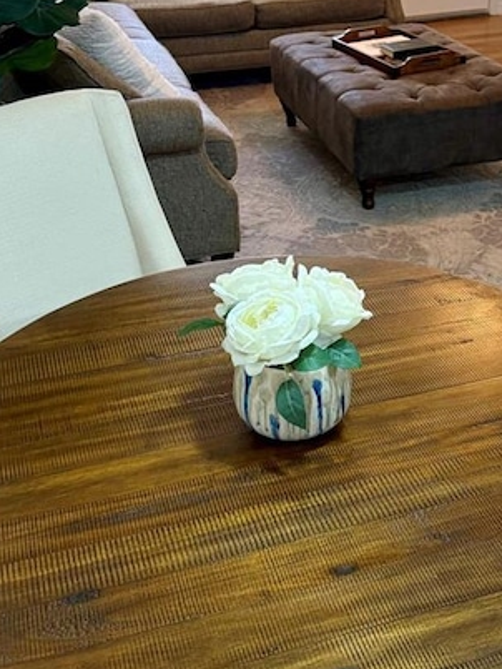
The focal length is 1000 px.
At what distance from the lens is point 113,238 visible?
6.32ft

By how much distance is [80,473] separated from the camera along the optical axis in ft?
4.32

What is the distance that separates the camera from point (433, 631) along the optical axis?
1065mm

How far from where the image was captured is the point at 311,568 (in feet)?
3.78

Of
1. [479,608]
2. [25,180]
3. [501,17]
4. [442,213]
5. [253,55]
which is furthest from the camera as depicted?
[501,17]

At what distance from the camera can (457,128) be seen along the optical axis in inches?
147

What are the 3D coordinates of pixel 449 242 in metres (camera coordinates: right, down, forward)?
(0.71, -0.33, 3.56)

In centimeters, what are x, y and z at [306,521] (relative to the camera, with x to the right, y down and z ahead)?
(7, 22, 122)

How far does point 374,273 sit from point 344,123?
2.04 m

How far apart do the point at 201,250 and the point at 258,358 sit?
83.7 inches

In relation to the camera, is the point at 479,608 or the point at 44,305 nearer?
the point at 479,608

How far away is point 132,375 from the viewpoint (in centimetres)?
152

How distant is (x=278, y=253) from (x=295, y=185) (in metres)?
0.65

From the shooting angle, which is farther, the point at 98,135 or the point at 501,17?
the point at 501,17

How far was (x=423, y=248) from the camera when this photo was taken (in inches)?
138

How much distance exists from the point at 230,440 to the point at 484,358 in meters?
0.42

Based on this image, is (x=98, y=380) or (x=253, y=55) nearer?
(x=98, y=380)

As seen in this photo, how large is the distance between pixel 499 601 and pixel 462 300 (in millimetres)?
687

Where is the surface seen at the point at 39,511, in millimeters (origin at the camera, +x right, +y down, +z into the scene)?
(-251, 208, 1262)

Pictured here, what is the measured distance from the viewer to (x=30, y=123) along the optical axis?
1850 millimetres

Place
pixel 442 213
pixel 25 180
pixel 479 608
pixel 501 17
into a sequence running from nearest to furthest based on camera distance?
pixel 479 608
pixel 25 180
pixel 442 213
pixel 501 17

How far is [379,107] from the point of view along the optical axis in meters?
3.62

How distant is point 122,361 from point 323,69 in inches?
109
